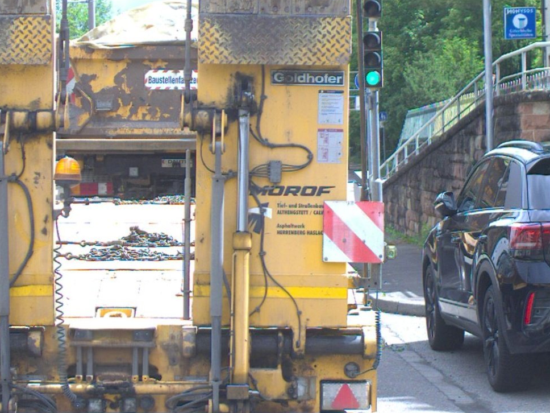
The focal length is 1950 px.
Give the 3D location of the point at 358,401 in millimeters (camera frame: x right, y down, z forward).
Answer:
(398, 919, 9297)

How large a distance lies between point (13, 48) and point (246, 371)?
181 centimetres

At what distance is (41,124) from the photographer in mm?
8960

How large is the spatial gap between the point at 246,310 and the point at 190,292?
1.01 m

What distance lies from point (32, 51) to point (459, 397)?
14.9 ft

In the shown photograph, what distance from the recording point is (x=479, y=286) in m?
13.2

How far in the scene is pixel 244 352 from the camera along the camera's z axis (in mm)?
8922

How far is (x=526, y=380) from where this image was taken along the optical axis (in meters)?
12.0

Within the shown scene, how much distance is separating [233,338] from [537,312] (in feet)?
10.3

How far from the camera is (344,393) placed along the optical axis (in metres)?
9.27

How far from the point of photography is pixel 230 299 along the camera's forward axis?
891cm

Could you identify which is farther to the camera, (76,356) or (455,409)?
(455,409)

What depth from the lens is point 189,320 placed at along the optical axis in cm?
936

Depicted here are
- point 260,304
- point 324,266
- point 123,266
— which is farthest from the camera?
point 123,266

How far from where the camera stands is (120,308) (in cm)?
966

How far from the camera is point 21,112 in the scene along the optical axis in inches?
353

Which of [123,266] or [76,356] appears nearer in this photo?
[76,356]

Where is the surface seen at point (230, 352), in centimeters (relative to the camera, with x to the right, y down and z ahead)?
(-20, 67, 895)

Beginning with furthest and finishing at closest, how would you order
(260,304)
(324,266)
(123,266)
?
(123,266) > (324,266) > (260,304)

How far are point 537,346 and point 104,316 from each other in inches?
131

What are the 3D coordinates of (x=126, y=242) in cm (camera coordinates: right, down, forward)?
(-105, 25, 1371)

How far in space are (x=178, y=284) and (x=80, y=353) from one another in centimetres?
107
